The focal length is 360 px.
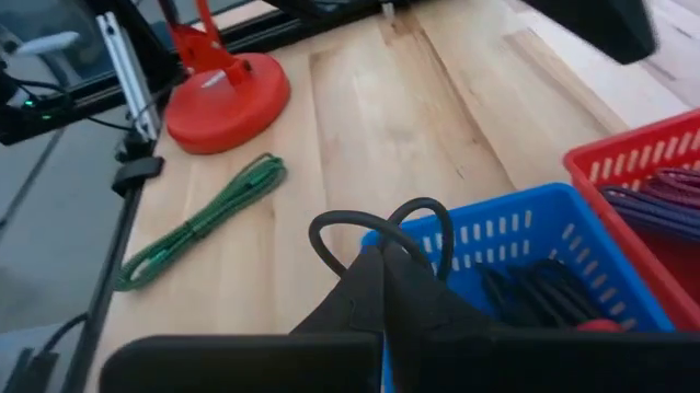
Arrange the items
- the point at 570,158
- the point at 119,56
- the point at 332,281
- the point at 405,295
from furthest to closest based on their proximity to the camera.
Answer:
the point at 119,56, the point at 332,281, the point at 570,158, the point at 405,295

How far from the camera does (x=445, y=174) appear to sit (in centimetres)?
27.7

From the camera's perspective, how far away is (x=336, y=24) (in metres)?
0.458

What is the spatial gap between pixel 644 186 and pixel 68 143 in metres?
2.669

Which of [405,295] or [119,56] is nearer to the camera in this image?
[405,295]

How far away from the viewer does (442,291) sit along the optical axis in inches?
2.93

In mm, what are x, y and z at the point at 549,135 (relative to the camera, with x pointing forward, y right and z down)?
(273, 153, -47)

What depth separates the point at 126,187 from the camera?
0.377 meters

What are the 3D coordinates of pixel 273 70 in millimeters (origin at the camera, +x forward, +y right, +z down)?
(392, -85, -139)

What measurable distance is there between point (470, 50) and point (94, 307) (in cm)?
41.7

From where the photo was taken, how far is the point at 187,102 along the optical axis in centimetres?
39.8

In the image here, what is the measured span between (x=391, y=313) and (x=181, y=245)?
0.259 meters

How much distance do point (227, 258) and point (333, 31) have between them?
0.324 meters

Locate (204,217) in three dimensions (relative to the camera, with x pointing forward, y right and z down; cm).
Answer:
(30.3, -12.5, 1.8)

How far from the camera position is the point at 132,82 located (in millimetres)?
414

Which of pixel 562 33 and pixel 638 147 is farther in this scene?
pixel 562 33

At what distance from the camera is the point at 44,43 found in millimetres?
1399

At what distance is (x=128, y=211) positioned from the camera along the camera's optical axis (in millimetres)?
354

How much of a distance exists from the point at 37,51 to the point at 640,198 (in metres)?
1.962

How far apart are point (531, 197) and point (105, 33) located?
48.2 centimetres

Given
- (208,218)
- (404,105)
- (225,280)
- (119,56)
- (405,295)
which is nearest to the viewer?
(405,295)

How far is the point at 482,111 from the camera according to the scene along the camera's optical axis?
0.306m

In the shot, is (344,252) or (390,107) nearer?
(344,252)
